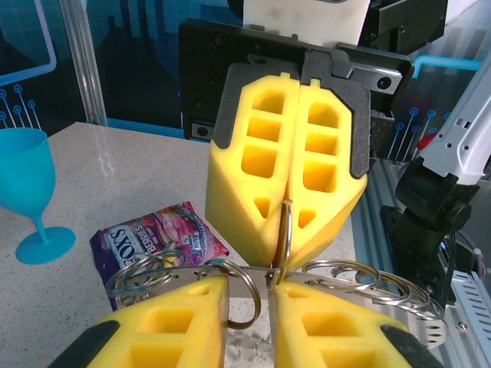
Question: Dragging both straight at the camera, does the purple snack packet seen at x=156, y=238 reach it after the flat metal strip seen at x=328, y=284?
A) yes
B) no
Answer: A

Question: If a perception system reported the purple snack packet seen at x=156, y=238's side relative to the gripper in the camera view without error, which side would it report, left or right?
A) right
B) left
Answer: B

Question: If the camera wanted to lean toward the purple snack packet seen at x=156, y=238, which way would it lean, left or right?
A) right
B) left
Answer: B

Question: Would the flat metal strip seen at x=328, y=284 need a longer hook than the purple snack packet seen at x=156, y=238 to pull it in to the camera?
A) yes
B) no
Answer: B

Question: Turning the photo upside down by spinning it 180 degrees, on which side would the flat metal strip seen at x=328, y=284 appear, right or left?
A) left
B) right
Answer: A

